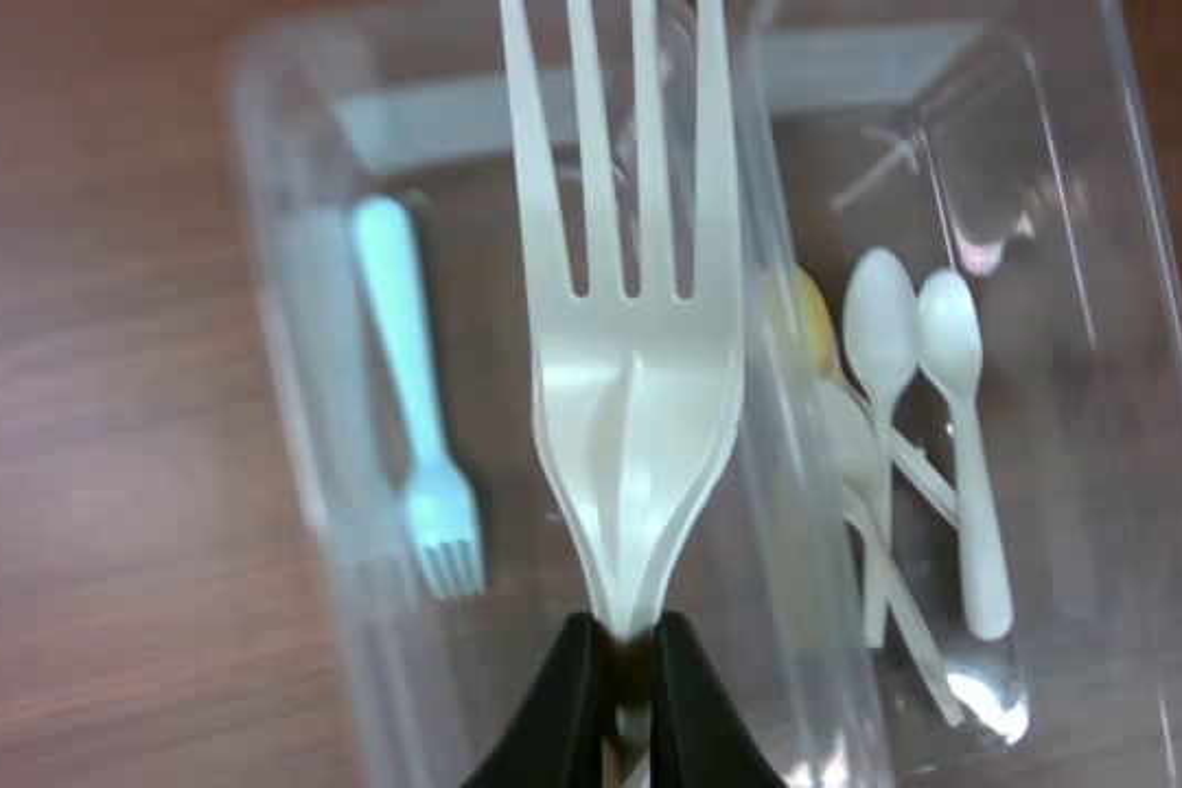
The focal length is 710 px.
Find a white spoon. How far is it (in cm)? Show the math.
Position in the image: (951, 349)
Edges: (942, 270), (985, 639)
Span in pixels = √((985 - 942)² + (639 - 270)²) = 371 px
Actual span ≈ 16.3 cm
Distance = focal length · actual span / span in pixels = 710 · 16.3 / 371 = 31.2 cm
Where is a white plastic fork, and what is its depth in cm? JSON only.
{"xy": [620, 423], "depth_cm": 9.1}
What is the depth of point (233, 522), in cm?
27.1
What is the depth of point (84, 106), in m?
0.270
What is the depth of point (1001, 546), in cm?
31.1
